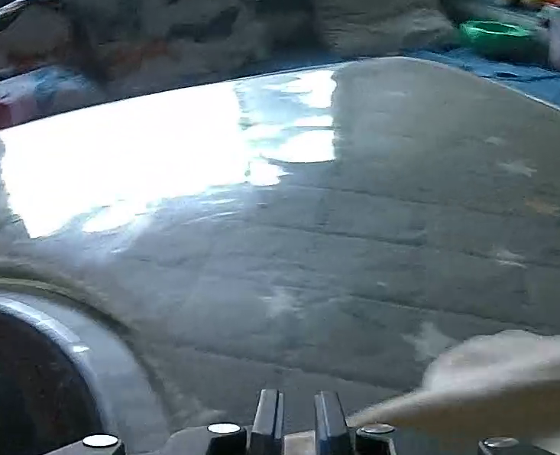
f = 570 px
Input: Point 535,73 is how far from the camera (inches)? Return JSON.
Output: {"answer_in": 71.0}
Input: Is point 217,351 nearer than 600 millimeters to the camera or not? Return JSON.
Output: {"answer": true}
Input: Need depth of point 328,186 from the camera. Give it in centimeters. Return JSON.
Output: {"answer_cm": 35.8}
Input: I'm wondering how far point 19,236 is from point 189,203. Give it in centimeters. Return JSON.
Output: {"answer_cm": 10.4}
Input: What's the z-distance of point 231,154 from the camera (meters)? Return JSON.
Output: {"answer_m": 0.396}
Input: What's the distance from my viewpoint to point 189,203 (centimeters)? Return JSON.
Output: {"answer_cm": 33.7}
